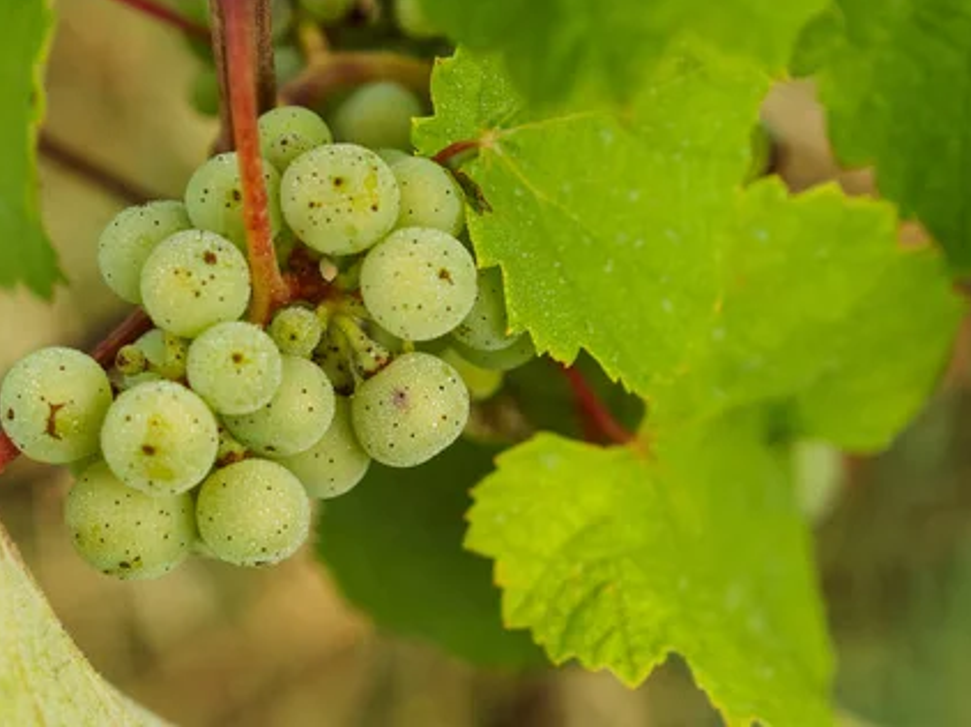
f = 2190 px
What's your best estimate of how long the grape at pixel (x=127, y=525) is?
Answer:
0.5 inches.
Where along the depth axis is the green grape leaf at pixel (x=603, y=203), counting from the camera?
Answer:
9.0 inches.
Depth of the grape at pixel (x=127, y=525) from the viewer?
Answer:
8.3 inches.
